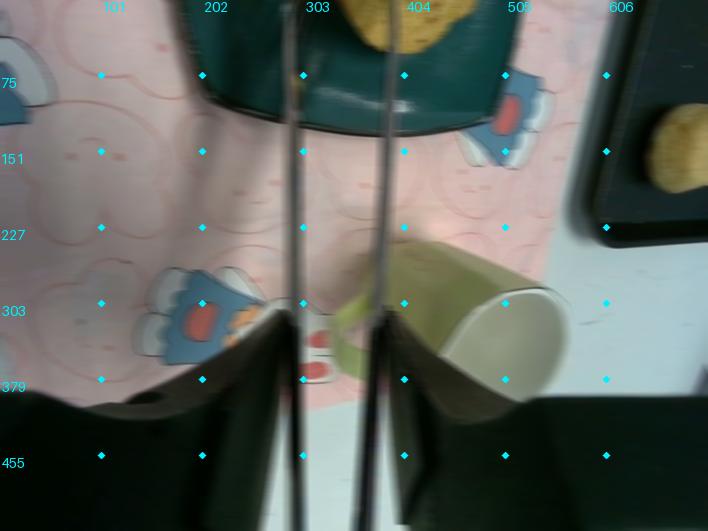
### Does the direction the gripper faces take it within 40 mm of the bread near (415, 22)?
no

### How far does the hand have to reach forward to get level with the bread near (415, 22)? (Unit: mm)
150 mm

